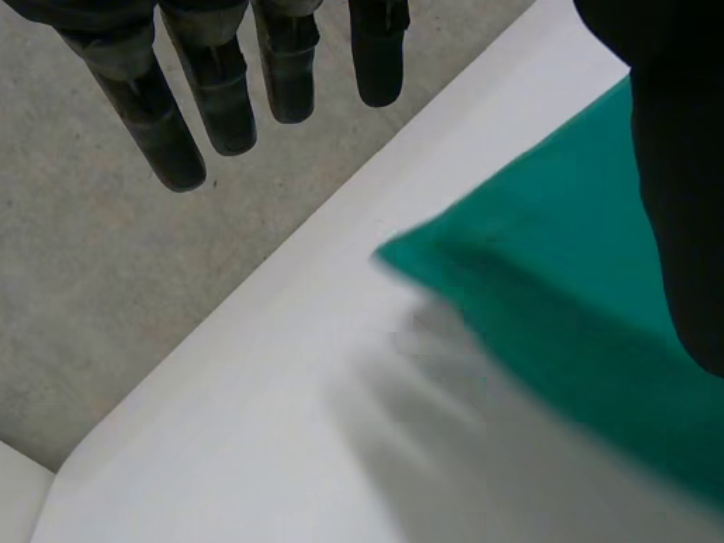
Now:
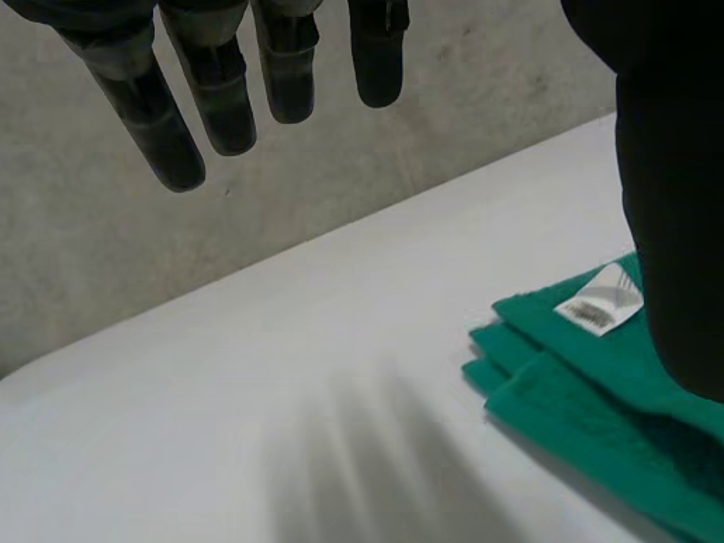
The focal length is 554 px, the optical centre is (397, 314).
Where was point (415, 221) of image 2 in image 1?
[420, 144]
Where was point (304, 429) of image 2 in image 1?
[423, 369]
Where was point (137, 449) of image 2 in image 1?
[238, 468]
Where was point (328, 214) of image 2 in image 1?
[324, 178]
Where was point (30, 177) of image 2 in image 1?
[7, 249]
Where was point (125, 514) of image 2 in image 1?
[262, 534]
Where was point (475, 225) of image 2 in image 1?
[491, 116]
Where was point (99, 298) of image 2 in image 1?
[125, 350]
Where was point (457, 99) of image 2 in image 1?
[412, 7]
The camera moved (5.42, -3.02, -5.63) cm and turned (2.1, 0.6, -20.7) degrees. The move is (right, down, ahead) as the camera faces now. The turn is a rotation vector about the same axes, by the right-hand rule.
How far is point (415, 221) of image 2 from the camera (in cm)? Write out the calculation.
Same point in image 1: (420, 144)
Lens distortion: small
Without the rotation = (420, 144) rotated by (-2.1, -0.6, 20.7) degrees = (468, 183)
Parallax in x = 468 - 415 = 53 px
Pixels from centre = 468 - 397 = 71 px
Depth = (focal length * move right - pixels from centre * move ahead) / parallax = (554 * 5.42 - 71 * (-5.63)) / 53 = (3002.68 - (-399.73)) / 53 = 3402.41 / 53 = 64.2 cm
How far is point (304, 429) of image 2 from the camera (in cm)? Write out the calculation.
Same point in image 1: (423, 369)
Lens distortion: small
Without the rotation = (423, 369) rotated by (-2.1, -0.6, 20.7) degrees = (393, 394)
Parallax in x = 393 - 304 = 89 px
Pixels from centre = 393 - 397 = -4 px
Depth = (focal length * move right - pixels from centre * move ahead) / parallax = (554 * 5.42 - (-4) * (-5.63)) / 89 = (3002.68 - 22.52) / 89 = 2980.16 / 89 = 33.5 cm
